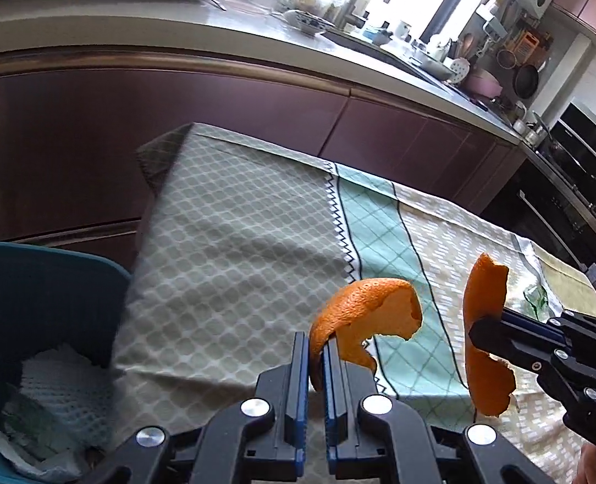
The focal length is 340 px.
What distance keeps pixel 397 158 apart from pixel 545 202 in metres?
1.147

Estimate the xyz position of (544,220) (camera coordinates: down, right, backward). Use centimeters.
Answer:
(-12.8, 130.9, -145.2)

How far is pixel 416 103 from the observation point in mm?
796

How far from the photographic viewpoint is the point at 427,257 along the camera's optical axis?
1.164ft

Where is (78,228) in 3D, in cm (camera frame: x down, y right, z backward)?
(-2.7, -39.4, -51.4)

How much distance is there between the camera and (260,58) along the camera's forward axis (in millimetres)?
478

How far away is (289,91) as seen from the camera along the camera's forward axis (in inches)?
22.12

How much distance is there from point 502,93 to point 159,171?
2.246m

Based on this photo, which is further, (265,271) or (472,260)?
(472,260)

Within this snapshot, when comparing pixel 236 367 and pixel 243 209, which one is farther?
pixel 243 209

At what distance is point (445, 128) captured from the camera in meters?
0.964

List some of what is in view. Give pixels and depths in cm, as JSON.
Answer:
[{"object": "curled orange peel", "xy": [364, 317], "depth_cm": 12.6}, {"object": "table", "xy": [226, 251], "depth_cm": 24.1}]

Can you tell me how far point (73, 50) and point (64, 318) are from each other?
12.77 inches

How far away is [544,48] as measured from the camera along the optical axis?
1.555m

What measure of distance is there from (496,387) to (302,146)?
2.021ft

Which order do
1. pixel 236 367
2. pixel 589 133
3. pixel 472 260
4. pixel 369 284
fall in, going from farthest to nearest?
pixel 589 133 → pixel 472 260 → pixel 236 367 → pixel 369 284

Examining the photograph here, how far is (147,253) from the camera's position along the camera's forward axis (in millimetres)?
211

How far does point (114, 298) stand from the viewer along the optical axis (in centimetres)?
26.3
